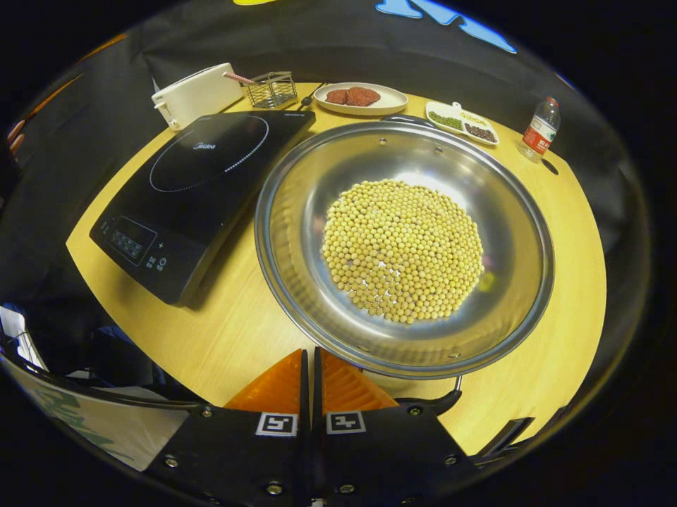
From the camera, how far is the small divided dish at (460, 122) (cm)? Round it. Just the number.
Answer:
35
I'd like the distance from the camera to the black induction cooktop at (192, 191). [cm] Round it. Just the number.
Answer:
21
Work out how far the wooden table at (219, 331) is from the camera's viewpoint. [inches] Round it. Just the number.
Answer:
7
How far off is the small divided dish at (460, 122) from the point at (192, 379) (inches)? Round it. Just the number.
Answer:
25
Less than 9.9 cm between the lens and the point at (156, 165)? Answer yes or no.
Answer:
no
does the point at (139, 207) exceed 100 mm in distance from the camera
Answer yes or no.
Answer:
yes
